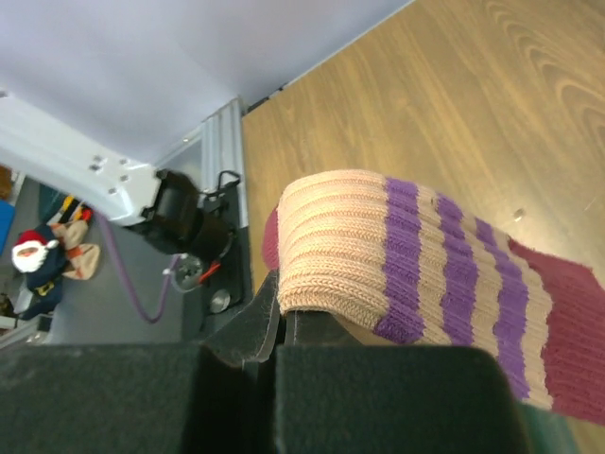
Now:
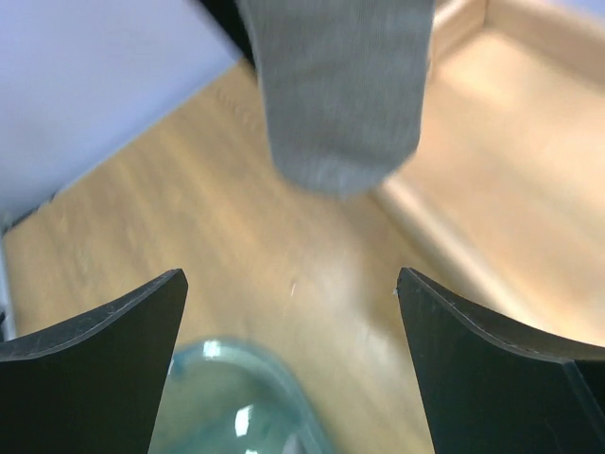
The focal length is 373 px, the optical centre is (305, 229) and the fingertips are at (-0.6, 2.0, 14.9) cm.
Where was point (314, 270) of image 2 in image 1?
[549, 206]
